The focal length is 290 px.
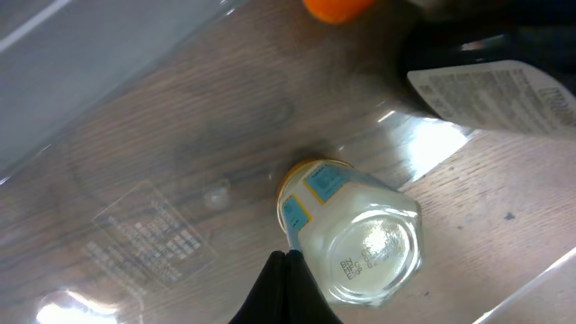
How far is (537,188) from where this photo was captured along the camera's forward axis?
6.50 inches

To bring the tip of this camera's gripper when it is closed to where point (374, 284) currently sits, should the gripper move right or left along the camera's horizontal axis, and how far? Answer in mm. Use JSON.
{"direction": "right", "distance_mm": 31}

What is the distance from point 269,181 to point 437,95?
78 millimetres

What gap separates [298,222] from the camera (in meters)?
0.107

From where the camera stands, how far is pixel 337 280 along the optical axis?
98mm

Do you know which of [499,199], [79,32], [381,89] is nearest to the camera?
[79,32]

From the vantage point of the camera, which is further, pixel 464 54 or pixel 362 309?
pixel 362 309

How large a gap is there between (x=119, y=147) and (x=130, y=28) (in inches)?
1.85

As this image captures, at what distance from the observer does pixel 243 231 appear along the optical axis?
0.456ft

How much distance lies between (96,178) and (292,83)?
92mm

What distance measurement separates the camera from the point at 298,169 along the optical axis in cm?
13.1

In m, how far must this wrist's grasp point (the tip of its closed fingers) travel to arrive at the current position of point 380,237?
0.033

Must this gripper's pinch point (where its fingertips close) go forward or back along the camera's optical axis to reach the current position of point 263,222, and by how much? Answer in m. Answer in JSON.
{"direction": "forward", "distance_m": 0.044}

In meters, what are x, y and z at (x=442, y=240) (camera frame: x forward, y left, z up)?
(0.161, -0.085, -0.043)

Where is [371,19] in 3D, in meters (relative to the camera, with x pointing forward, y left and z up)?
(0.126, -0.036, 0.062)

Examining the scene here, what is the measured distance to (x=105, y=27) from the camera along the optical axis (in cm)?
10.9

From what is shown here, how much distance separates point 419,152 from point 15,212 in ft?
0.596

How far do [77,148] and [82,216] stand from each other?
1.16 inches

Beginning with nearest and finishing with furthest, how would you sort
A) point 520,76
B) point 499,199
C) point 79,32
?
1. point 520,76
2. point 79,32
3. point 499,199

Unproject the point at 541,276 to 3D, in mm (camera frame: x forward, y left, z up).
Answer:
(182, -159, -72)

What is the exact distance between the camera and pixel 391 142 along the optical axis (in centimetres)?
14.1

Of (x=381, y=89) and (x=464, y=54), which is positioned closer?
(x=464, y=54)

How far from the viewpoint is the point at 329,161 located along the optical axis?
0.431 ft

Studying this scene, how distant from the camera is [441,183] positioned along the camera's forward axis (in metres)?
0.152

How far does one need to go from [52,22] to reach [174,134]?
0.188ft

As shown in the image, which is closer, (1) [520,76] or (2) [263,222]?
(1) [520,76]

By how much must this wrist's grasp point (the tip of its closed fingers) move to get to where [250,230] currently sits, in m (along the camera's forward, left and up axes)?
(0.044, 0.017, 0.001)
